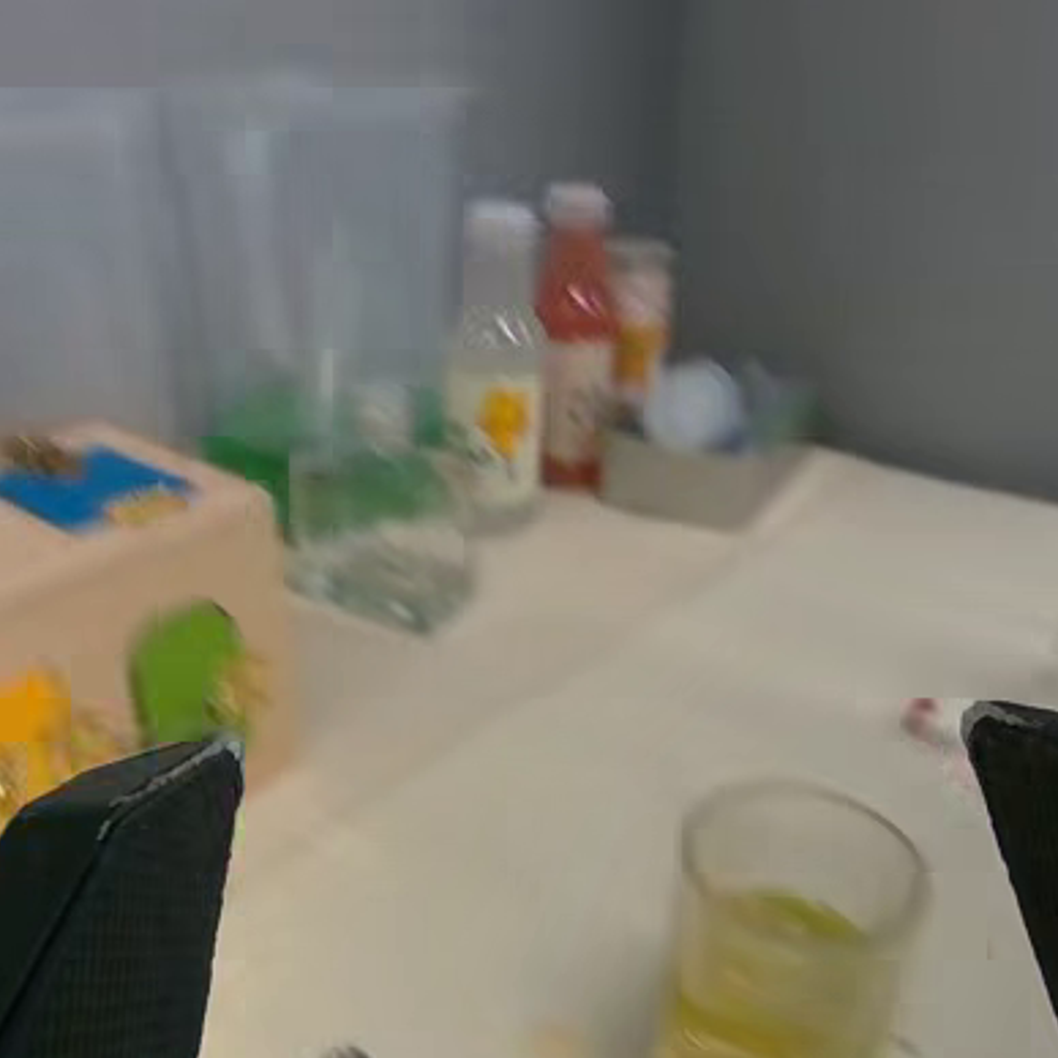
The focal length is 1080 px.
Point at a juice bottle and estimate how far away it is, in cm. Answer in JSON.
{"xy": [576, 312], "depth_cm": 69.1}
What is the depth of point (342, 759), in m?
0.464
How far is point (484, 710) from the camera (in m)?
0.497
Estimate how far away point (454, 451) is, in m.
0.554
